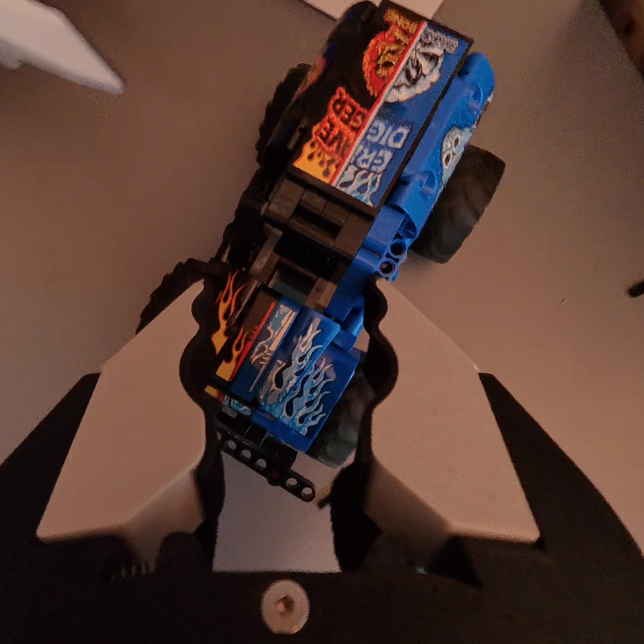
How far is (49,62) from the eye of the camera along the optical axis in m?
0.14

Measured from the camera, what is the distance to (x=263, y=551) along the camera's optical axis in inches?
8.52

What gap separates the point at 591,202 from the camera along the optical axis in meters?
0.25

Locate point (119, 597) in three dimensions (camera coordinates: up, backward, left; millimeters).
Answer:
(-34, -48, 25)

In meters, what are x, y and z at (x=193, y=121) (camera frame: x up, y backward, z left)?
(0.122, -0.244, 0.080)

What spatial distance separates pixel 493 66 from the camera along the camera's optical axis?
0.833ft

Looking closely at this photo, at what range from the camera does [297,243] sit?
13.7cm

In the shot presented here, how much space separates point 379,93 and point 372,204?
0.04m

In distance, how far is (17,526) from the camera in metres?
0.06

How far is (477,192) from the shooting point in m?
0.18

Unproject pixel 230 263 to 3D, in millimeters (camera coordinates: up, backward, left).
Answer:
(22, -149, 35)

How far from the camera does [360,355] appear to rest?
0.515ft

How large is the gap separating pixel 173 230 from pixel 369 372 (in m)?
0.17

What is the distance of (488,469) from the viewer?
0.07 metres
